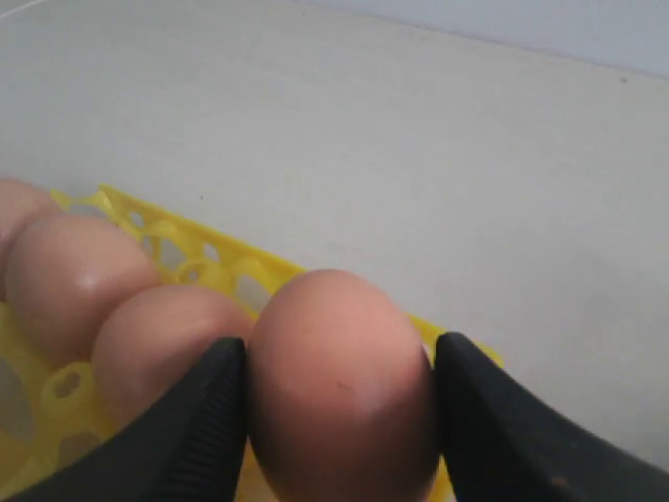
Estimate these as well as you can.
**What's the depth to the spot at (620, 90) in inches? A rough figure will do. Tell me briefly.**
12 inches from the camera.

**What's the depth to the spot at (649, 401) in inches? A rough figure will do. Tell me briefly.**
7 inches from the camera.

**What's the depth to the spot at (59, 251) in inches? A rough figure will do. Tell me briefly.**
6 inches from the camera.

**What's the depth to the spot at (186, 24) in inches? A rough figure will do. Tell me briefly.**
18 inches from the camera.

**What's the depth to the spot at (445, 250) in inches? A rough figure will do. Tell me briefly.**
9 inches from the camera.

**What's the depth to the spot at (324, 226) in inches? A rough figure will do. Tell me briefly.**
10 inches from the camera.

